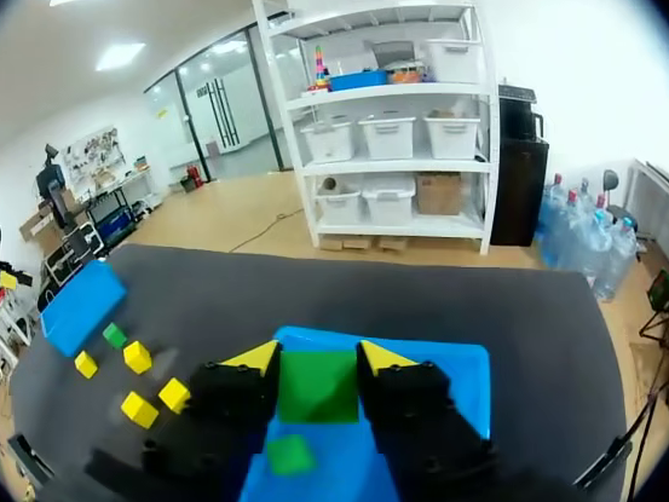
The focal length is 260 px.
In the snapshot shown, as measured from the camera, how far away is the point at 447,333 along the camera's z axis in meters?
0.248

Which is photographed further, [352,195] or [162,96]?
[162,96]

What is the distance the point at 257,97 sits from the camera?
9.267 feet

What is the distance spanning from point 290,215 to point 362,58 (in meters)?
1.393

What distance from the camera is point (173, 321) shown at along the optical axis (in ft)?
1.100

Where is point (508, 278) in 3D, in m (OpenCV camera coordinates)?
(0.235, 0.037, 0.286)

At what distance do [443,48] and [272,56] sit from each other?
0.885m

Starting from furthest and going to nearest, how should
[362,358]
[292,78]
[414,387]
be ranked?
[292,78] → [362,358] → [414,387]

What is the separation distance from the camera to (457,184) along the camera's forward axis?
130.8 centimetres

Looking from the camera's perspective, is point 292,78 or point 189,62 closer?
point 292,78

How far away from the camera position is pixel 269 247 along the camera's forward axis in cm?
182.1

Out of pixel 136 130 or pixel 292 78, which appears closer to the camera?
pixel 292 78

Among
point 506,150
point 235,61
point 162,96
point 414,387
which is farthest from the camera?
point 162,96

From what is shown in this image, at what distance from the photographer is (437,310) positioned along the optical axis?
277mm

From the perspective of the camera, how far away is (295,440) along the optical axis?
157mm

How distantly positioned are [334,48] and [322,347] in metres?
1.796

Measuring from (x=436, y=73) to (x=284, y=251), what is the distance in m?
1.435

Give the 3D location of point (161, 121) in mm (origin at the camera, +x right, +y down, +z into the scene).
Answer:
(-2958, -2240, 3235)

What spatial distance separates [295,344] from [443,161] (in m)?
1.234

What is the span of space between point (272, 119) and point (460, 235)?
277.0cm

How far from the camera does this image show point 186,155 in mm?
3555

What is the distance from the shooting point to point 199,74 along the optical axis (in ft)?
8.870

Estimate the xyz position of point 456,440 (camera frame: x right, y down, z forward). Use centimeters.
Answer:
(3.3, 5.1, 4.9)
